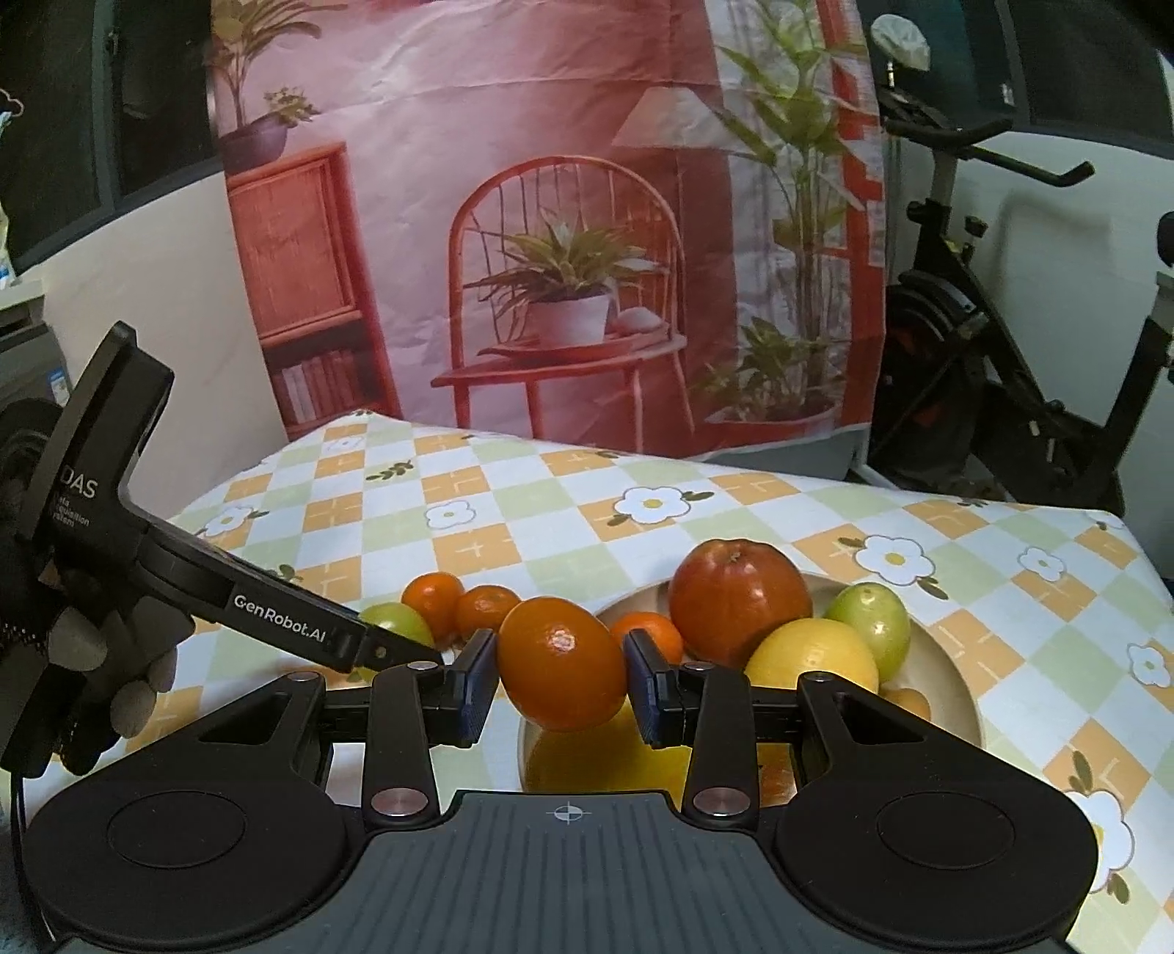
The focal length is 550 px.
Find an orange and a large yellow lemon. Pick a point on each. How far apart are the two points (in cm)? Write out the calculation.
Orange: pixel (560, 664), depth ≈ 12.8 cm
Large yellow lemon: pixel (797, 647), depth ≈ 18.8 cm
Difference across the image ≈ 8.9 cm
Depth difference = 18.8 - 12.8 = 6.0 cm
Straight-line distance = √(difference across the image² + depth difference²) = √(8.9² + 6.0²) = 10.7 cm
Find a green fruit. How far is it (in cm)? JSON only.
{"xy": [874, 610], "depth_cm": 20.8}
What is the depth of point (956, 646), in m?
0.24
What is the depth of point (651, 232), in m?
0.86
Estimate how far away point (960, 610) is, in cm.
25.8
